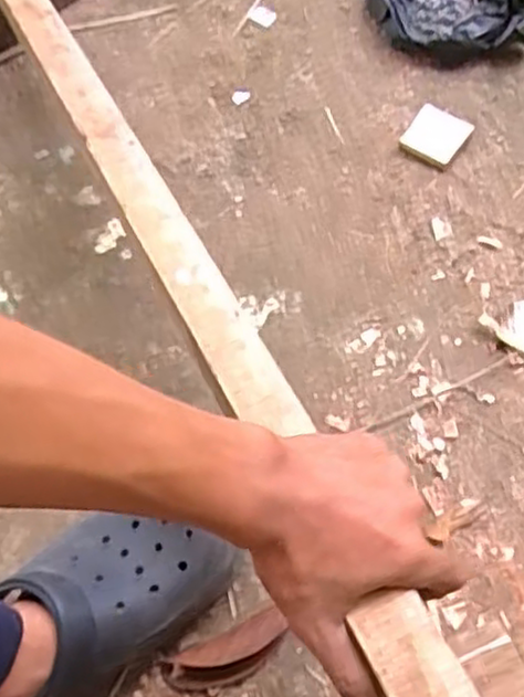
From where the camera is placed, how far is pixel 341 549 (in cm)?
36.9

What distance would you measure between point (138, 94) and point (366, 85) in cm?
25.8

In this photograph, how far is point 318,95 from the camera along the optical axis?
2.905 feet

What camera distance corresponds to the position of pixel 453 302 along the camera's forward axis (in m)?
0.743

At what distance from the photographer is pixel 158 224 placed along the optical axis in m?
0.568

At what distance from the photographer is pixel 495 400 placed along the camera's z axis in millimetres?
688

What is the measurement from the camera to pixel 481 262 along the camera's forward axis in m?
0.758

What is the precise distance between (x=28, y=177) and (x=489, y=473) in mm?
575

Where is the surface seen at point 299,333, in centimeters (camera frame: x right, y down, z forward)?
(3.6, -1.4, 74.8)

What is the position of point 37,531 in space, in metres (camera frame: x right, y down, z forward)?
(-0.195, 0.161, 0.701)

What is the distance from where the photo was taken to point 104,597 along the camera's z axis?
58.2 centimetres

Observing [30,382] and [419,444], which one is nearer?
[30,382]

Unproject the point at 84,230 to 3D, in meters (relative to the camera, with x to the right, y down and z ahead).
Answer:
(-0.181, -0.121, 0.829)

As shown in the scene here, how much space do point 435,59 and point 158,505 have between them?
720 mm

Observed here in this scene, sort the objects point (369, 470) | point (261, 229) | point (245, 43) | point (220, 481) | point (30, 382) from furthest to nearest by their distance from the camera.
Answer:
point (245, 43)
point (261, 229)
point (369, 470)
point (220, 481)
point (30, 382)

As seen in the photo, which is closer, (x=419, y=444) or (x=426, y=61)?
(x=419, y=444)

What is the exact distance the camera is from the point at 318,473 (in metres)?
0.381

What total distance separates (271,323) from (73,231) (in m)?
0.238

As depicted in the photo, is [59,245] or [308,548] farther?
[59,245]

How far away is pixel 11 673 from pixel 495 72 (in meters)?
0.747

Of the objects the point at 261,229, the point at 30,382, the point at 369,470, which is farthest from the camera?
the point at 261,229

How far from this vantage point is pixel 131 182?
601mm

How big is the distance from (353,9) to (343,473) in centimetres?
72.4
